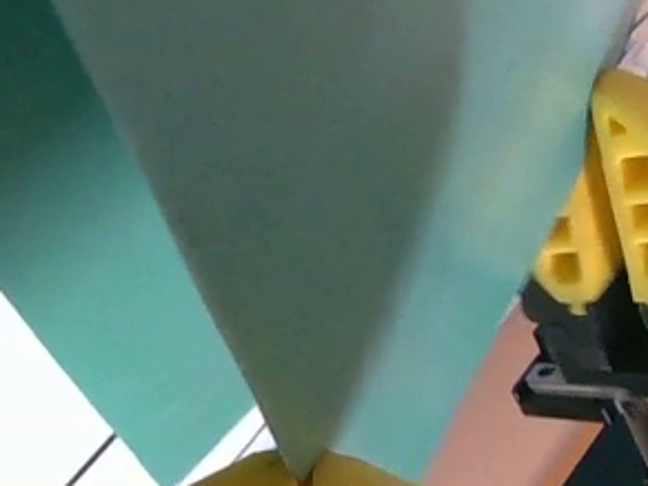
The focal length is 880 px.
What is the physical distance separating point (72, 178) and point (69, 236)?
0.036ft

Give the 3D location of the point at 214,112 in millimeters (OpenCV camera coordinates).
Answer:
(-12, -14, 91)

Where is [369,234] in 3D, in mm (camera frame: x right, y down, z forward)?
(7, -2, 141)

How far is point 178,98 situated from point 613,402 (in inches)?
8.72

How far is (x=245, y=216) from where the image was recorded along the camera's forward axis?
9.7 centimetres

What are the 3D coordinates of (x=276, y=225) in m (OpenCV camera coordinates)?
(-0.006, -0.002, 0.105)

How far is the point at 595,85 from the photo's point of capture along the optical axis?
24.1 centimetres

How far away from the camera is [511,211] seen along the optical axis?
0.734ft

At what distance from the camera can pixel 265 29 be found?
0.097m

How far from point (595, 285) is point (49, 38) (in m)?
0.202

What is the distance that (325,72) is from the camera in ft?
0.364

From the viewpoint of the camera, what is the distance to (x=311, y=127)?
11.1 cm

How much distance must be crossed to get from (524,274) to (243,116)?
0.598ft

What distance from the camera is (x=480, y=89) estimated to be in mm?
169

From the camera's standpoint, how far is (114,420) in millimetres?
164

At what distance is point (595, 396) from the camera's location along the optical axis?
27.5cm
